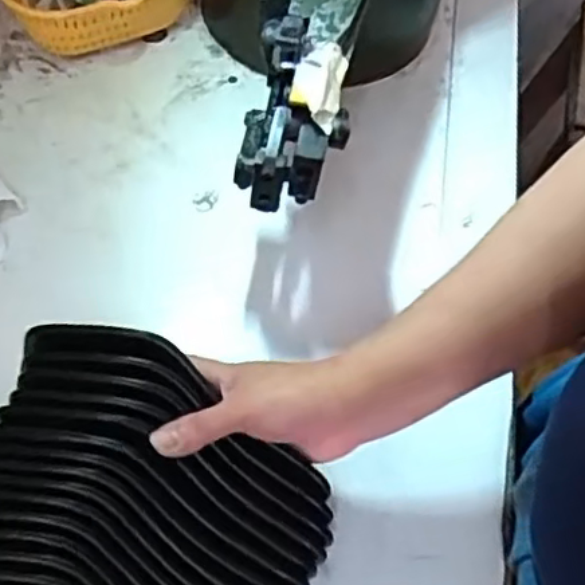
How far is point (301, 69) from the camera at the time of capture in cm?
51.3

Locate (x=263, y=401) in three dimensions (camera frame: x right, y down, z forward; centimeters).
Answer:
(-1.8, 6.6, 47.6)

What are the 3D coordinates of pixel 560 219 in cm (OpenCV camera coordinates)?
(14.0, -3.9, 44.0)

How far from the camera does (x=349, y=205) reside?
0.74 meters

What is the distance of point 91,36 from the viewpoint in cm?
71.8

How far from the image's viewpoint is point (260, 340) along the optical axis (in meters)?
0.62

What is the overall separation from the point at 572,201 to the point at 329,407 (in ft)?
0.57

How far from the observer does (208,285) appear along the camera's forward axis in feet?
2.09

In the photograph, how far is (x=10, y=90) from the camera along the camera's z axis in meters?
0.72

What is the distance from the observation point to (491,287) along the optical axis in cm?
44.8

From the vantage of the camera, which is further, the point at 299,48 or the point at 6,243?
the point at 6,243

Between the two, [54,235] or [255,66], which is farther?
[255,66]

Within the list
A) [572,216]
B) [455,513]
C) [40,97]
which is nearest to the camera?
[572,216]

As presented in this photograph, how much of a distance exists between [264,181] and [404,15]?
0.34 metres

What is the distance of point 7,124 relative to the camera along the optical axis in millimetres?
703

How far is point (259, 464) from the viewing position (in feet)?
1.64

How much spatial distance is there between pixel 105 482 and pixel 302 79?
0.28 meters

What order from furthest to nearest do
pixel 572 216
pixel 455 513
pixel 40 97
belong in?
pixel 40 97, pixel 455 513, pixel 572 216

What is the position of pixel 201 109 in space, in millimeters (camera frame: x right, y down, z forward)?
(-86, -172, 737)

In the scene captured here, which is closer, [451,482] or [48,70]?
[451,482]

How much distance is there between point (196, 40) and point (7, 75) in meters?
0.19

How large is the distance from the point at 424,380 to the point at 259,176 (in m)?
0.17

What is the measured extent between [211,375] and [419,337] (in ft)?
0.45
